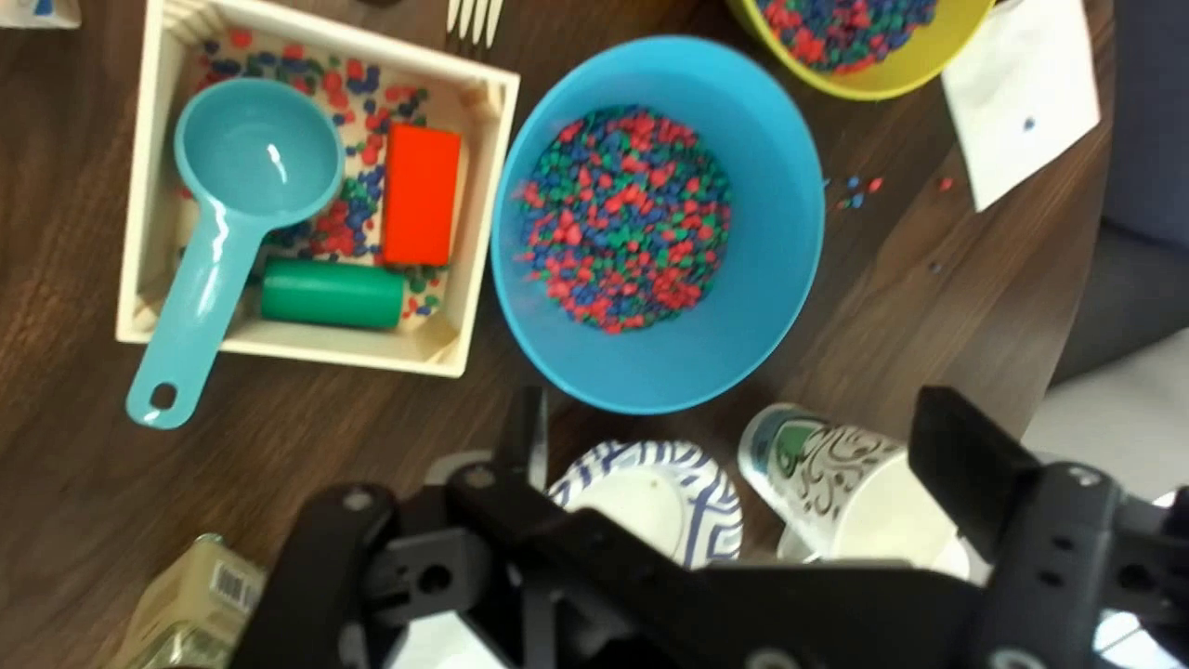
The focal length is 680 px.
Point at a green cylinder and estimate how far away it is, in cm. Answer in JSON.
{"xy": [333, 294], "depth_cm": 31.3}
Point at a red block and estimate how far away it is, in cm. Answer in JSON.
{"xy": [420, 195], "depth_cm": 31.0}
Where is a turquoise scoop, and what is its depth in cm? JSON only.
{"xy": [223, 246], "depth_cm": 26.6}
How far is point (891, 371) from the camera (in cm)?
49.0
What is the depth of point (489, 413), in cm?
38.8
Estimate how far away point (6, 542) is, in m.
0.315
